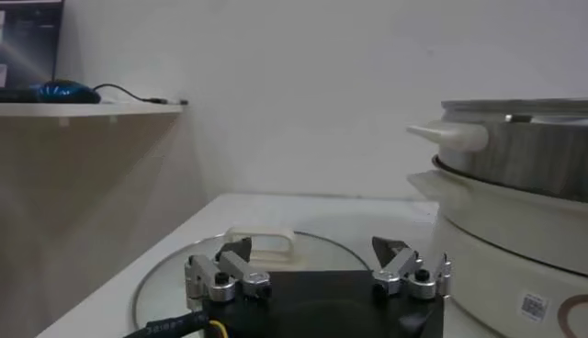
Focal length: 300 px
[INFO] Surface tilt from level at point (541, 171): 88 deg
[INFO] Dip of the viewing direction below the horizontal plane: 13 deg
